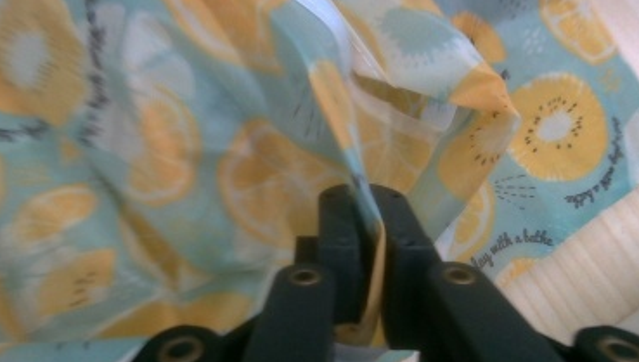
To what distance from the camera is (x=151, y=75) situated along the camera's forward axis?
0.466ft

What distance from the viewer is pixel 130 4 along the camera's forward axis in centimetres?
14.3

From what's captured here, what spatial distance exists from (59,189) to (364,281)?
11.8cm

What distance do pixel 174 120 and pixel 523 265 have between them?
15.4cm

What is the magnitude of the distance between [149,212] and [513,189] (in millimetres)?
144

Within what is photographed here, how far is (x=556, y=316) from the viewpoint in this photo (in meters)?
0.161

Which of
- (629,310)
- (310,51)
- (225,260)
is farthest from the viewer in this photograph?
(629,310)

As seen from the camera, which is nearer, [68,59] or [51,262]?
[51,262]

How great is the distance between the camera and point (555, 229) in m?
0.159

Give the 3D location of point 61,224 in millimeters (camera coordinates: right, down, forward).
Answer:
(-88, 15, 128)

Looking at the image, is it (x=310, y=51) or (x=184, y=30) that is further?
(x=184, y=30)

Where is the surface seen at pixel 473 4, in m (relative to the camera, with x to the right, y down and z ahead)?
(0.075, -0.086, 0.183)

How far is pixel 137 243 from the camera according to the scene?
0.135 meters

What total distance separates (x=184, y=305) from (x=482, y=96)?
0.407 feet

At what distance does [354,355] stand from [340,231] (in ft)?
0.096

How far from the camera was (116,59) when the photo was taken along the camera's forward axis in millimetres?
143

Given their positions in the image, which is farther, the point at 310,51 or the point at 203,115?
the point at 203,115

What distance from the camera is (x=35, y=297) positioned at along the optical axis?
117 millimetres

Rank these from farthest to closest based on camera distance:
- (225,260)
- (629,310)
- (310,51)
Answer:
(629,310), (225,260), (310,51)

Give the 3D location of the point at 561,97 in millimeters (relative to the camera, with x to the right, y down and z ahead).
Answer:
(112, -38, 172)

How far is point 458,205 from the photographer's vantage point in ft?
0.391

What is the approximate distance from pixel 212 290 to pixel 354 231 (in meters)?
0.074

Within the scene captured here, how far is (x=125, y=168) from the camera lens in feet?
0.456
